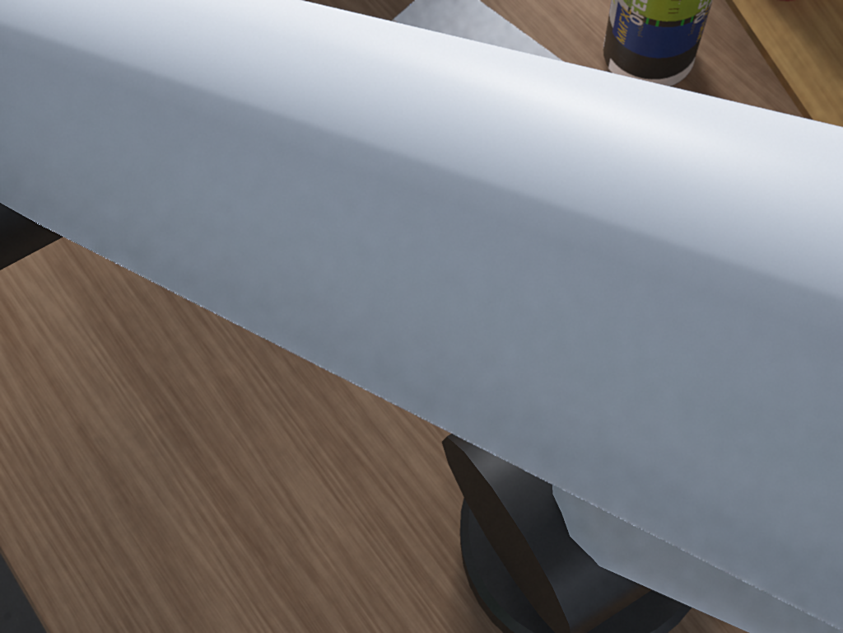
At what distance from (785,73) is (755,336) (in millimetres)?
541

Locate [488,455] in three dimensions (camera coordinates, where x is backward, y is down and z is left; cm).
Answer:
(-38.4, 4.8, -2.3)

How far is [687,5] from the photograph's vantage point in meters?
0.564

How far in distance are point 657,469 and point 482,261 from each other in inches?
1.49

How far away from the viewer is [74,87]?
0.216 m

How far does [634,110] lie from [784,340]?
0.045 m

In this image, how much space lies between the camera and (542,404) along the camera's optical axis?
15.4cm

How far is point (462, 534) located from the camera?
19.88 inches

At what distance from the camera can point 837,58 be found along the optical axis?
0.630m

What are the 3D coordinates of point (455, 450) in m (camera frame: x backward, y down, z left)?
(-0.404, 0.049, -0.013)

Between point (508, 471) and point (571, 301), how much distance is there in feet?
0.773

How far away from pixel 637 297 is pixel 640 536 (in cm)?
16.7

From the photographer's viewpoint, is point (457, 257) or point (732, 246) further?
point (457, 257)

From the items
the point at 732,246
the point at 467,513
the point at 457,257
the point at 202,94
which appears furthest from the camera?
the point at 467,513

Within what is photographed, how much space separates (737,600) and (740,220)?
5.17 inches

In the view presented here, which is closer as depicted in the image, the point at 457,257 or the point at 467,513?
the point at 457,257

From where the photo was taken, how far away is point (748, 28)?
644 mm

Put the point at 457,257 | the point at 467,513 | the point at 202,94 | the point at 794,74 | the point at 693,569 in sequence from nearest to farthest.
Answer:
the point at 457,257 → the point at 202,94 → the point at 693,569 → the point at 467,513 → the point at 794,74

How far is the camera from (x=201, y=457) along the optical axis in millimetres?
559

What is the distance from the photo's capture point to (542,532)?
1.207 feet

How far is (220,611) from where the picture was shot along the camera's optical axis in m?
0.527

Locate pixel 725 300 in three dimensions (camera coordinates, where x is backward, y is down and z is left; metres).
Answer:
(-0.136, -0.002, -0.038)

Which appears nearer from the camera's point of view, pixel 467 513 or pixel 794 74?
pixel 467 513
